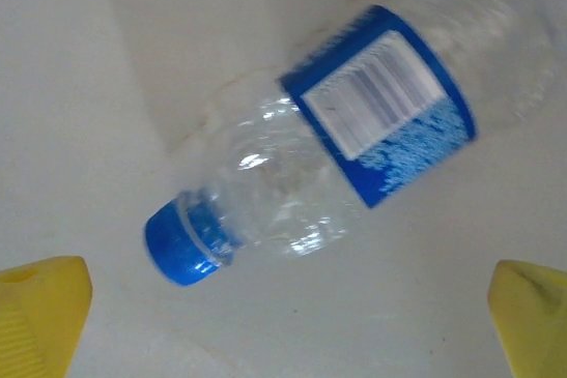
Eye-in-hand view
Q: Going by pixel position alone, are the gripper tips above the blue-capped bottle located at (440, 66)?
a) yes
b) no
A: b) no
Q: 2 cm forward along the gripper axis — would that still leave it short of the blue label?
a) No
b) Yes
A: b) Yes
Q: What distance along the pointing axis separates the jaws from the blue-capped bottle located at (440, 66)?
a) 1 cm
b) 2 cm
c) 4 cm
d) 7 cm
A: c) 4 cm
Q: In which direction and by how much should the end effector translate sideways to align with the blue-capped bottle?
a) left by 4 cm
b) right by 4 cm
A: b) right by 4 cm
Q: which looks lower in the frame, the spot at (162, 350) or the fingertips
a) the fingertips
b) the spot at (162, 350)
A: b) the spot at (162, 350)
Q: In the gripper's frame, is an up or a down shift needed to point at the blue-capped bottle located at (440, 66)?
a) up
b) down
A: a) up
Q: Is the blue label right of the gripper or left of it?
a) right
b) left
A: a) right
